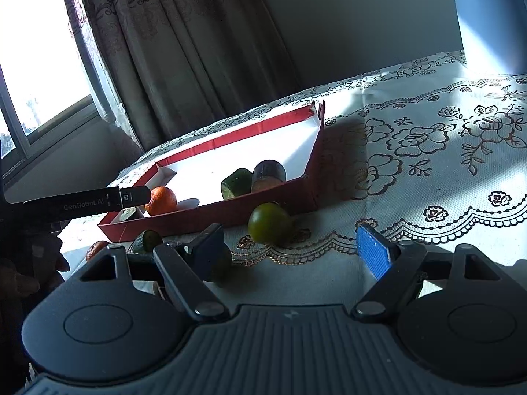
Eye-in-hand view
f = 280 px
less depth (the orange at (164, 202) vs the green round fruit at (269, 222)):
the green round fruit
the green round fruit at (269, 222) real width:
3.5 centimetres
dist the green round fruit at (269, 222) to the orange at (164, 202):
18.2 centimetres
